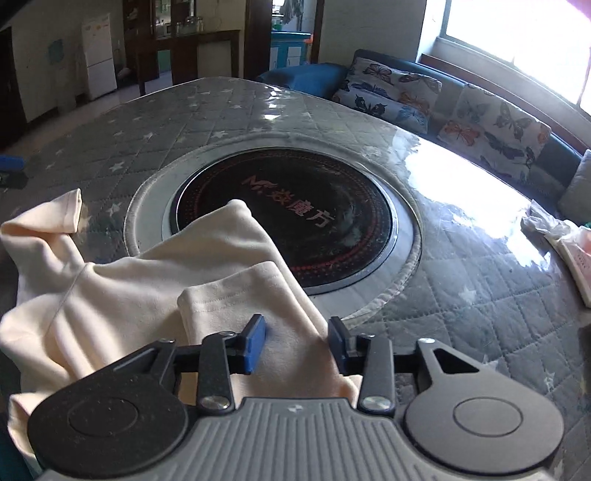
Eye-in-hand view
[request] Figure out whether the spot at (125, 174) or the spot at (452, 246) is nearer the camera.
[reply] the spot at (452, 246)
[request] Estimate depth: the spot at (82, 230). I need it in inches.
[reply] 8.9 in
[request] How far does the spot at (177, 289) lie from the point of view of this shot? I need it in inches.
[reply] 6.5 in
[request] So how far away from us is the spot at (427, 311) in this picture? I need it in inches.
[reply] 7.7 in
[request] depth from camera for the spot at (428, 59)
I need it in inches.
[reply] 57.3 in
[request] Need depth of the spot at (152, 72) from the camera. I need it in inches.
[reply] 115.6 in
